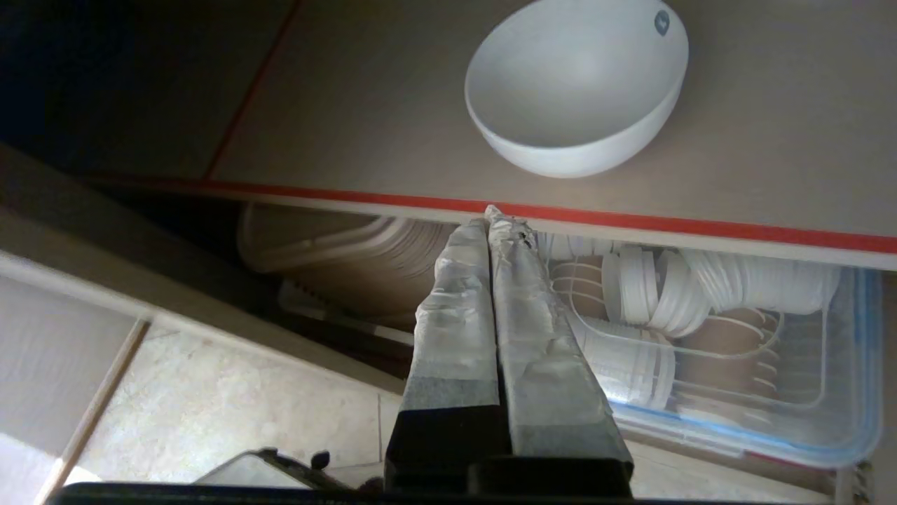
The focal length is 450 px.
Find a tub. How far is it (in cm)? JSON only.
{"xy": [851, 393], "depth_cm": 34.3}
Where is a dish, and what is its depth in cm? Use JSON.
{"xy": [571, 99], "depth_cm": 27.8}
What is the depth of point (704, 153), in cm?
25.7
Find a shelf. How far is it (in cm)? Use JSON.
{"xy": [392, 119], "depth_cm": 35.8}
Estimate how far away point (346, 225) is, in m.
0.454
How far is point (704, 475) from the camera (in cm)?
50.8
